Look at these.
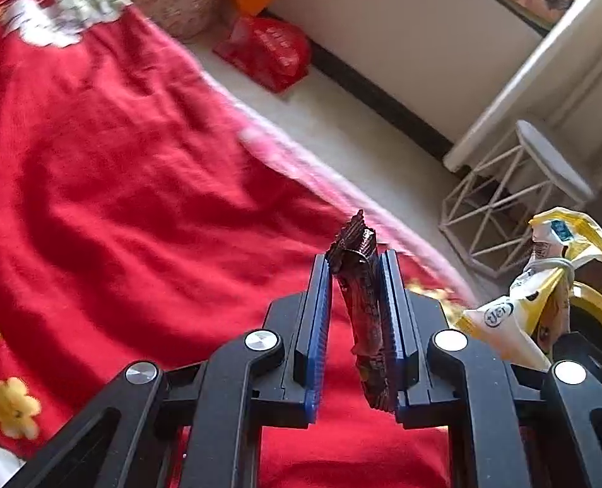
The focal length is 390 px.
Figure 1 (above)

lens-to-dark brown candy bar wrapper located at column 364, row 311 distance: 11.9 cm
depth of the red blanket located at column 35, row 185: 19.2 cm
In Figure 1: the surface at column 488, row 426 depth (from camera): 5.6 cm
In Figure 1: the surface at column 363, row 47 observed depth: 133.1 cm
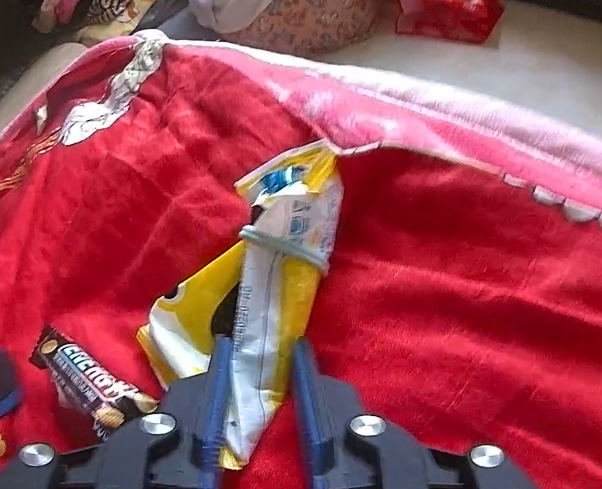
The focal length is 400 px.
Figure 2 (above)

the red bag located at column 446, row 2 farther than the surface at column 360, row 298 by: 82.2 cm
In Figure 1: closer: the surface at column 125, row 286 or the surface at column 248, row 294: the surface at column 125, row 286
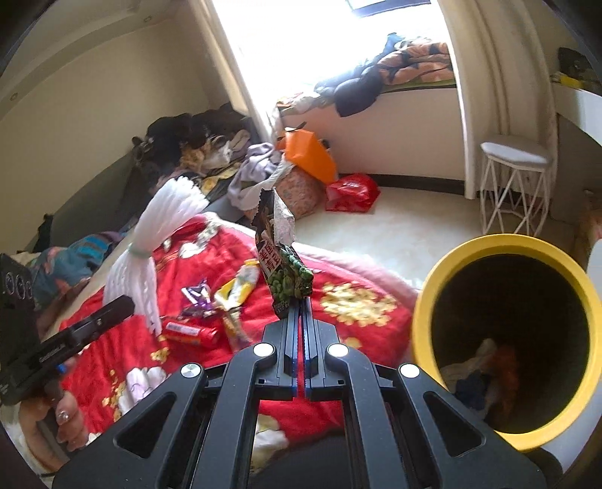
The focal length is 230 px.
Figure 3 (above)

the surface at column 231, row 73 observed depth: 139.4 cm
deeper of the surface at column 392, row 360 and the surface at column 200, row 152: the surface at column 200, row 152
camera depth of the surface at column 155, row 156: 140.1 cm
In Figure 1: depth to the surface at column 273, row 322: 9.6 cm
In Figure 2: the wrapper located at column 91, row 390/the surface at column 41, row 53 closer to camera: the wrapper located at column 91, row 390
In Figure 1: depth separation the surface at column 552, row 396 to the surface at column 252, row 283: 17.6 cm
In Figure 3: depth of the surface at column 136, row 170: 166.2 cm
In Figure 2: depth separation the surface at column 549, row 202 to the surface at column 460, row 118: 5.3 cm
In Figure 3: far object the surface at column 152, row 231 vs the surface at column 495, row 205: the surface at column 495, row 205
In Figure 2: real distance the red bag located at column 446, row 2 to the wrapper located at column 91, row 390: 123.8 cm
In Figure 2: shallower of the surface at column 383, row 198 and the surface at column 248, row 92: the surface at column 383, row 198
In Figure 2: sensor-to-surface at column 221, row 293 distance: 13.1 cm
